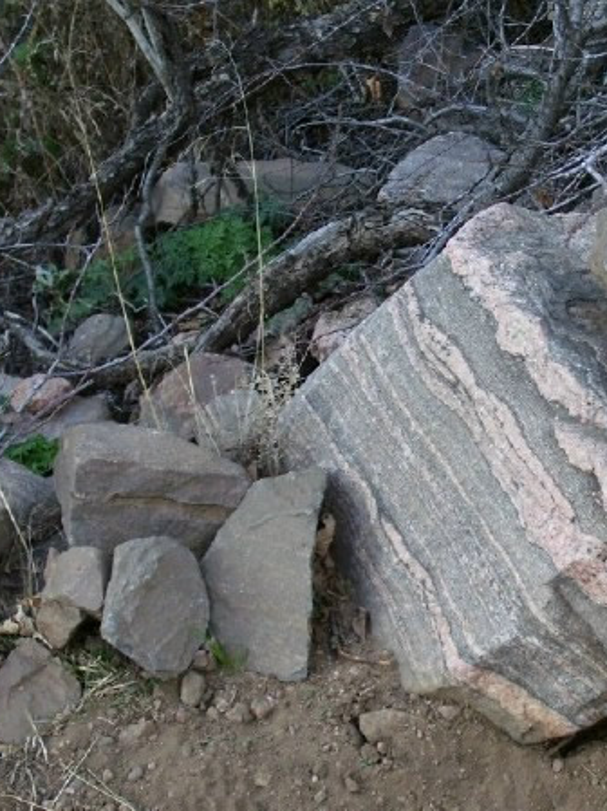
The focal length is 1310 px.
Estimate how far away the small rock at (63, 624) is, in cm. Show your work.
Opposite edges: (76, 607), (48, 646)
Real span ≈ 11.3 cm
Span in pixels = √((76 − 48)² + (646 − 607)²) = 48 px
Depth = focal length × real span / span in pixels = 1310 × 11.3 / 48 = 308.4 cm
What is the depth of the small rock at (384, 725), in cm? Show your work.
Opposite edges: (359, 729), (410, 719)
Real span ≈ 12.0 cm
Span in pixels = √((410 − 359)² + (729 − 719)²) = 52 px
Depth = focal length × real span / span in pixels = 1310 × 12.0 / 52 = 302.3 cm
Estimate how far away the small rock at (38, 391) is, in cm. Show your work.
Opposite edges: (12, 391), (74, 391)
Real span ≈ 20.2 cm
Span in pixels = 74 − 12 = 62 px
Depth = focal length × real span / span in pixels = 1310 × 20.2 / 62 = 426.8 cm
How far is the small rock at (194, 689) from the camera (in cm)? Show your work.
Opposite edges: (193, 670), (193, 708)
Real span ≈ 8.8 cm
Span in pixels = 708 − 670 = 38 px
Depth = focal length × real span / span in pixels = 1310 × 8.8 / 38 = 303.4 cm
